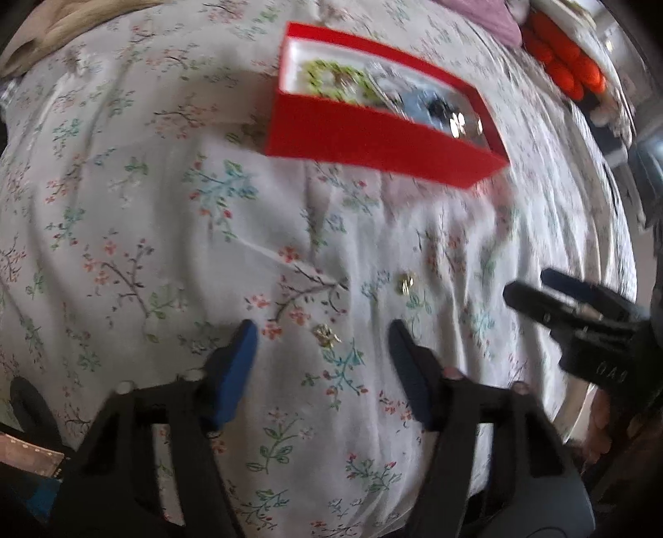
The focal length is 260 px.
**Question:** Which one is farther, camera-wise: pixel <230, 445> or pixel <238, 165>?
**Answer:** pixel <238, 165>

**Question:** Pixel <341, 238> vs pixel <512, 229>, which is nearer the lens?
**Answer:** pixel <341, 238>

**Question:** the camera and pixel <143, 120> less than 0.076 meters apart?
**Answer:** nope

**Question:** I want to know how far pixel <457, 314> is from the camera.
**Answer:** 0.168 meters

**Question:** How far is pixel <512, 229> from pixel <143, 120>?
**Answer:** 0.333 meters

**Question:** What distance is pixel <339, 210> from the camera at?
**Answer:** 0.156 meters

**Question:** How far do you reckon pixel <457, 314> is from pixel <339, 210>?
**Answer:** 0.116 meters

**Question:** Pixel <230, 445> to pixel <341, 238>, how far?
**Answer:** 0.141 meters

